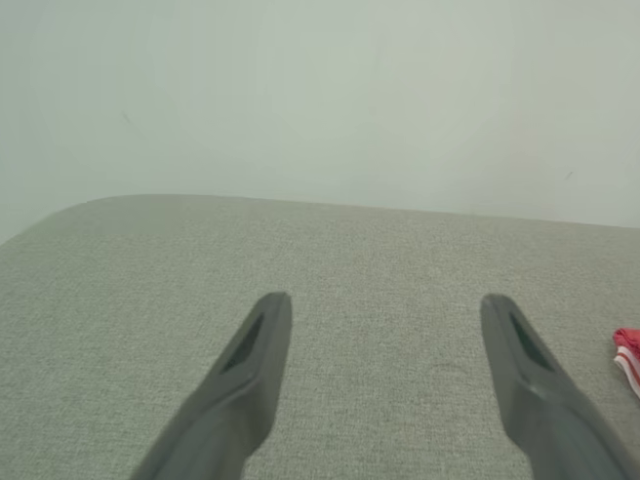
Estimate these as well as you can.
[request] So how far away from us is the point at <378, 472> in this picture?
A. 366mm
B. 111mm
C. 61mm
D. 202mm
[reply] D.
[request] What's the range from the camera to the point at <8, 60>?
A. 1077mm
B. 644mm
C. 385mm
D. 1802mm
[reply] B.
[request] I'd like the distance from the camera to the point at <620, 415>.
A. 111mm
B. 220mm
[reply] B.
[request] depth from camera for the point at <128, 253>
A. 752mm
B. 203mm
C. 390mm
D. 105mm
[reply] C.
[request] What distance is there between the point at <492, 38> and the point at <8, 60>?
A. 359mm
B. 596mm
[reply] B.
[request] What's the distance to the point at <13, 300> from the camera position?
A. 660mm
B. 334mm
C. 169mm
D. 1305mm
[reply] B.
